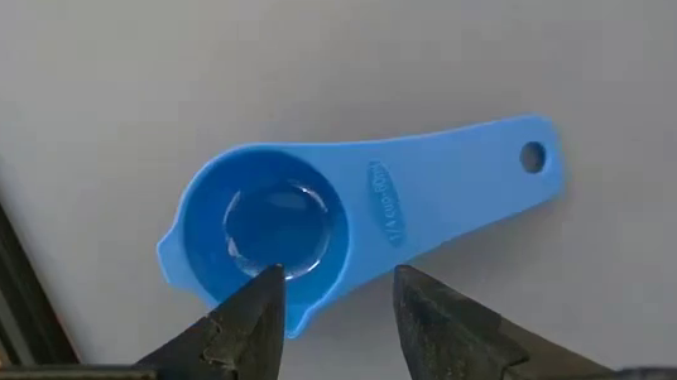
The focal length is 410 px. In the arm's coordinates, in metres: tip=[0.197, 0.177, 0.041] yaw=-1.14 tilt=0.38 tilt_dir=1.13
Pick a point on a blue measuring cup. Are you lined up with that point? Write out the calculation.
Blue measuring cup: at (274, 226)
Going straight down, the gripper lands at: (351, 267)
Error right in the image ≈ -0.029 m
Error up in the image ≈ 0.010 m
Image right, in the arm's axes = (cos(yaw), sin(yaw)) = (cos(-1.14), sin(-1.14)) = (0.418, -0.909)
Image up, in the arm's axes = (-sin(yaw), cos(yaw)) = (0.909, 0.418)
Move = error right · image right + error up · image up = -0.029 · (0.418, -0.909) + 0.010 · (0.909, 0.418) = (-0.003, 0.031) m
New position = tip + move = (0.197, 0.177) + (-0.003, 0.031) = (0.194, 0.208) m
Distance to move = √((-0.003)² + 0.031²) = 0.031 m
Lined up (within 0.02 m)? 0.031 ≥ 0.02, so no
